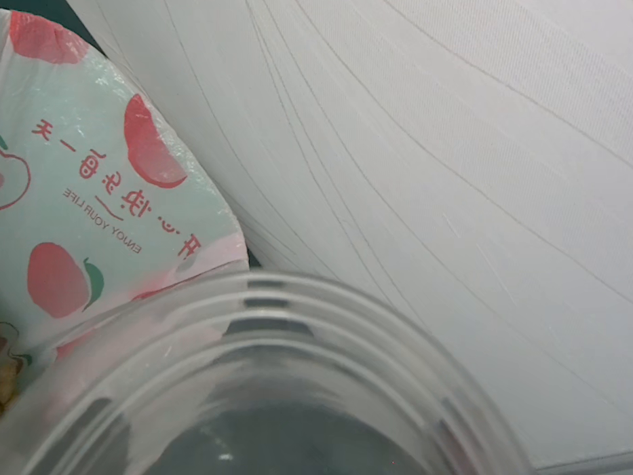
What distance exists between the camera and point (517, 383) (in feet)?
2.112

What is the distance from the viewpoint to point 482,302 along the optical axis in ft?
1.989

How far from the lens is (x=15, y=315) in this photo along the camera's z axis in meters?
0.327

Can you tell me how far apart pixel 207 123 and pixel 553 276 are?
468 millimetres

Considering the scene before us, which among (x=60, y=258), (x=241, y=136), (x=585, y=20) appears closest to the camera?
(x=60, y=258)

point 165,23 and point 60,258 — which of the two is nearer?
point 60,258

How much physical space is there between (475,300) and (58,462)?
1.941 feet

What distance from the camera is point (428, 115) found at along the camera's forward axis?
1.685 ft

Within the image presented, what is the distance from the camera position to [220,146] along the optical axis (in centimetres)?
64.4

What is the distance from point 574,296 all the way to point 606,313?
3.4cm

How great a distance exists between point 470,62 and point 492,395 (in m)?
0.416

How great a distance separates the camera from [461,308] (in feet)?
2.033

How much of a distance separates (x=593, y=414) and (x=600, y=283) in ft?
0.581

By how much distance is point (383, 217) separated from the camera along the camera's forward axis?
599 mm

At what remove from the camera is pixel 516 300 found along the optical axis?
1.925 ft

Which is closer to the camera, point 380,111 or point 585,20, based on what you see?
point 585,20

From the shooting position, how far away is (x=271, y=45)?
544 mm

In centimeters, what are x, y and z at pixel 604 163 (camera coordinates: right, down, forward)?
(28.0, -7.1, 47.2)

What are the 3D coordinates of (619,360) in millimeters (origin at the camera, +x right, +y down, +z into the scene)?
(337, 123, 576)

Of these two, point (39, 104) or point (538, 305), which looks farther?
point (538, 305)

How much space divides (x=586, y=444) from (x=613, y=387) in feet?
0.311

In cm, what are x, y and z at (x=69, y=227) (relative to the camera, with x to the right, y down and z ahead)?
(-17.3, -0.7, 30.7)

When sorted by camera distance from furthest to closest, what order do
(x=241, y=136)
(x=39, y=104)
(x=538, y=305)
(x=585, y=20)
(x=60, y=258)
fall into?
(x=241, y=136), (x=538, y=305), (x=585, y=20), (x=60, y=258), (x=39, y=104)
